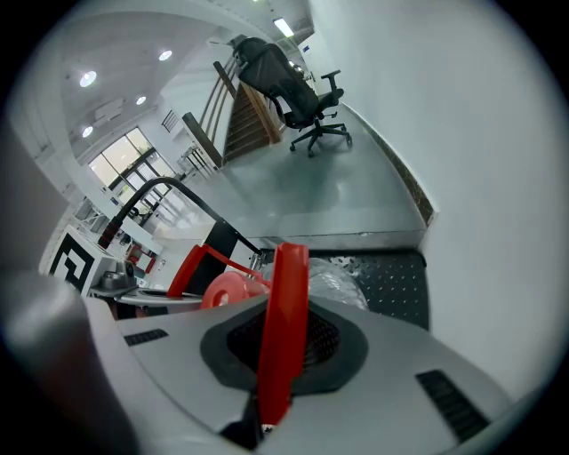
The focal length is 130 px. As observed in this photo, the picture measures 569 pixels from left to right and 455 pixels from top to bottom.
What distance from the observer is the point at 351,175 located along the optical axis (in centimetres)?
75.8

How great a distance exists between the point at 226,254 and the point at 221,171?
7.695 feet

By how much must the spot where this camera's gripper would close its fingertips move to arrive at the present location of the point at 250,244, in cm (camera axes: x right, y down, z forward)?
(-19.4, 2.1, 58.6)

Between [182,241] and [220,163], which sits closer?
[182,241]

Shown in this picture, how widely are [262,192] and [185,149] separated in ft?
24.923

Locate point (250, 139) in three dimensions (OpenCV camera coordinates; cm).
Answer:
(-70.8, -169.8, 217.8)

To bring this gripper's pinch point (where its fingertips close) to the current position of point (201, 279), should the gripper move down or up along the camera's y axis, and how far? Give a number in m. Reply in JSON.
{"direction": "down", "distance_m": 0.128}

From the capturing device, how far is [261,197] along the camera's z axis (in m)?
1.016

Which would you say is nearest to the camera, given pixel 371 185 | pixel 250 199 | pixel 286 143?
pixel 371 185

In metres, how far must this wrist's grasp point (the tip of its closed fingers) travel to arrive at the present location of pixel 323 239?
0.532

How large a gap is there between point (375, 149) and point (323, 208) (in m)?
0.700

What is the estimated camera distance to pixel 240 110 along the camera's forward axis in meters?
2.422

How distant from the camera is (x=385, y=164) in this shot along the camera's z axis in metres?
0.697

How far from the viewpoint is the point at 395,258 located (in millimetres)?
500

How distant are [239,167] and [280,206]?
146.0cm

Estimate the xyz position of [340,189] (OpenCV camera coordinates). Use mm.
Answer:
(296, -232, 721)

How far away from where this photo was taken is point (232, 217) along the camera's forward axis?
1032 millimetres

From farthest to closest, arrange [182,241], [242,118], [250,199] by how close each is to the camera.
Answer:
[242,118] → [182,241] → [250,199]

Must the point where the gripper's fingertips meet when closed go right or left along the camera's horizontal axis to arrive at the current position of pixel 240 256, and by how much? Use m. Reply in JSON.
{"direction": "left", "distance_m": 0.380}

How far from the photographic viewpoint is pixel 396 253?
1.666 feet

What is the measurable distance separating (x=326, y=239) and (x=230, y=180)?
1.555m

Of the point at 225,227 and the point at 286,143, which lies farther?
the point at 286,143

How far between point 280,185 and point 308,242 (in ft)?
1.862

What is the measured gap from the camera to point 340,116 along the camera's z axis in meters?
1.674

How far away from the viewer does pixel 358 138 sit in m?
1.028

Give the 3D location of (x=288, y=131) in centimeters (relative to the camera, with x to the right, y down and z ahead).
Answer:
(-0.1, -183.7, 216.5)

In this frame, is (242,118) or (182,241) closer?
(182,241)
